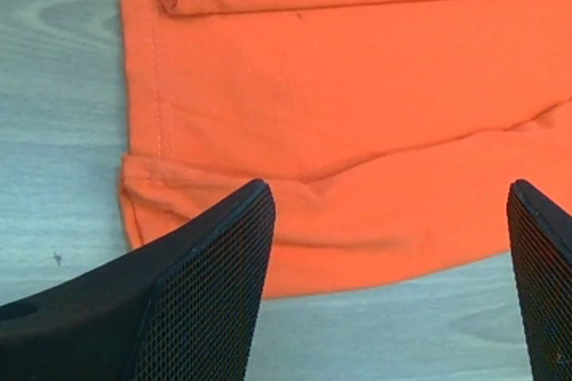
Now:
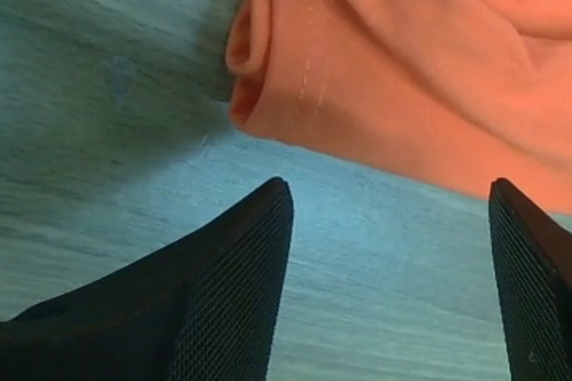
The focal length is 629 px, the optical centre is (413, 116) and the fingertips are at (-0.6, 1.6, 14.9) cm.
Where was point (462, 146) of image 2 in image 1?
[299, 263]
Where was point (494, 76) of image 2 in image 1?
[294, 213]
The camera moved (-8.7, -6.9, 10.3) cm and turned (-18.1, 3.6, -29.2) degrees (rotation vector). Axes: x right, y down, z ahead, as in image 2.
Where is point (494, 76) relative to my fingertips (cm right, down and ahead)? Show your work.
Same point in image 1: (294, 213)
Lens distortion: small
Corrected for the turn = (294, 213) rotated by (18.1, -3.6, 29.2) degrees = (269, -62)
Disparity in x = 269 - 494 = -225 px
Pixels from centre = 269 - 413 = -144 px
Depth = (focal length × move right - pixels from centre × move ahead) / disparity = (629 × (-8.7) - (-144) × 10.3) / (-225) = (-5472.3 - (-1483.2)) / (-225) = -3989.1 / (-225) = 17.7 cm
Right of the camera = (x - centre x) × depth / focal length = (494 - 413) × 17.7 / 629 = 2.3 cm
Down from the camera = (y - centre y) × depth / focal length = (76 - 116) × 17.7 / 629 = -1.1 cm
From the fingertips = (right, down, depth) - fingertips = (2.3, -1.1, 17.7) - (-0.6, 1.6, 14.9) = (2.9, -2.7, 2.8) cm
Between the fingers? no
